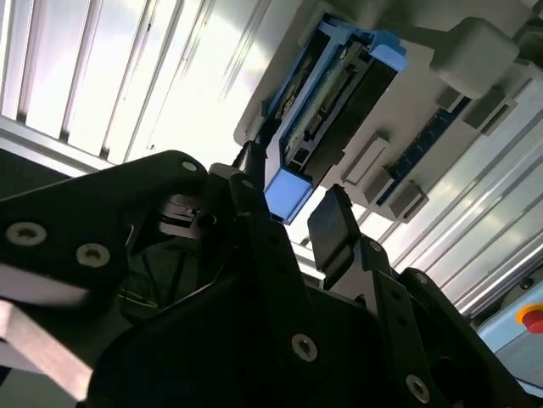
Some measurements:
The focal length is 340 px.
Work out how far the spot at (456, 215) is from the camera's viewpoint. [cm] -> 38.5 centimetres
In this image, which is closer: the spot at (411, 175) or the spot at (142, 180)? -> the spot at (142, 180)
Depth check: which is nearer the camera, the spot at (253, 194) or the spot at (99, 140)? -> the spot at (253, 194)
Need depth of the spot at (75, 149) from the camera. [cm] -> 33.7 centimetres
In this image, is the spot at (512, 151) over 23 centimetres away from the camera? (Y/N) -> Y
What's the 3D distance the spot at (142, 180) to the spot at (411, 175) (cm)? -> 31.6 centimetres
